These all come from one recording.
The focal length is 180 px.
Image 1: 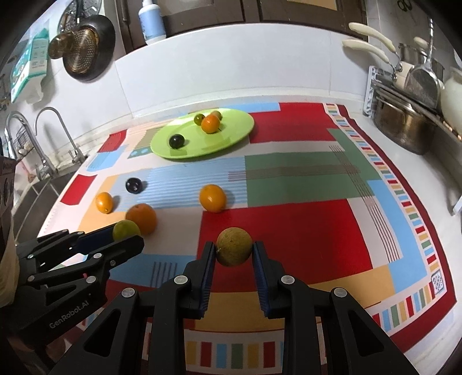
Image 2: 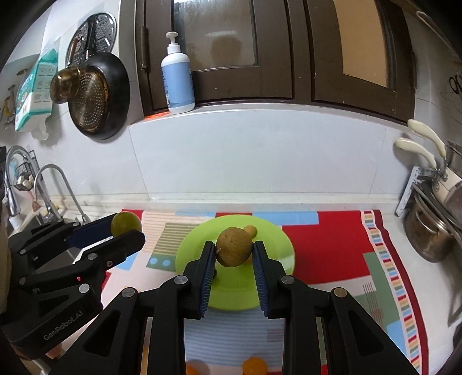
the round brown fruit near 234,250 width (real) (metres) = 0.02
